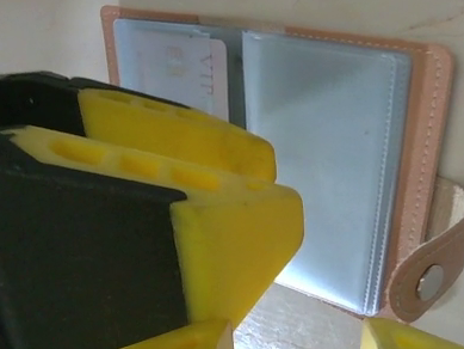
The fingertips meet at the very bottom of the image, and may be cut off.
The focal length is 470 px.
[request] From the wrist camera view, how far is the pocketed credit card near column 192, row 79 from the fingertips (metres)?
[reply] Approximately 0.124 m.
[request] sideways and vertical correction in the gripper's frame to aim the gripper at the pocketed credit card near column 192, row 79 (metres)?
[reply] 0.042 m left / 0.022 m up.
